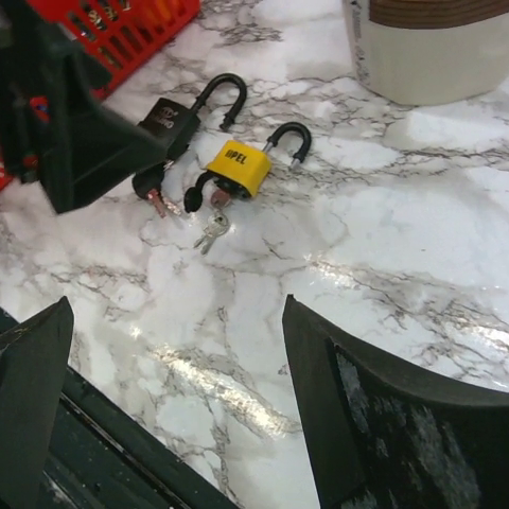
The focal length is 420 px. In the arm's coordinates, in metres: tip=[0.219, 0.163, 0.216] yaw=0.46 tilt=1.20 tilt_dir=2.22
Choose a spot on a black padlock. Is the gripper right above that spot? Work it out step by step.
Black padlock: pixel (173, 122)
Spot straight below the gripper: (301, 347)
Error right in the image ≈ -0.094 m
Error up in the image ≈ 0.211 m
Image right, in the arm's axes = (cos(yaw), sin(yaw)) = (cos(0.46), sin(0.46)) = (0.896, 0.444)
Image up, in the arm's axes = (-sin(yaw), cos(yaw)) = (-0.444, 0.896)
Move = error right × image right + error up × image up = -0.094 × (0.896, 0.444) + 0.211 × (-0.444, 0.896) = (-0.178, 0.147) m
Target = tip + move = (0.219, 0.163) + (-0.178, 0.147) = (0.041, 0.310) m
Length of the move = √((-0.178)² + 0.147²) = 0.231 m
Lined up (within 0.02 m)? 0.231 ≥ 0.02, so no
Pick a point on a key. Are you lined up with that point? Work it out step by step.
Key: pixel (217, 227)
Spot straight below the gripper: (301, 347)
Error right in the image ≈ -0.064 m
Error up in the image ≈ 0.109 m
Image right, in the arm's axes = (cos(yaw), sin(yaw)) = (cos(0.46), sin(0.46)) = (0.896, 0.444)
Image up, in the arm's axes = (-sin(yaw), cos(yaw)) = (-0.444, 0.896)
Move = error right × image right + error up × image up = -0.064 × (0.896, 0.444) + 0.109 × (-0.444, 0.896) = (-0.106, 0.069) m
Target = tip + move = (0.219, 0.163) + (-0.106, 0.069) = (0.113, 0.232) m
Length of the move = √((-0.106)² + 0.069²) = 0.126 m
Lined up (within 0.02 m)? 0.126 ≥ 0.02, so no
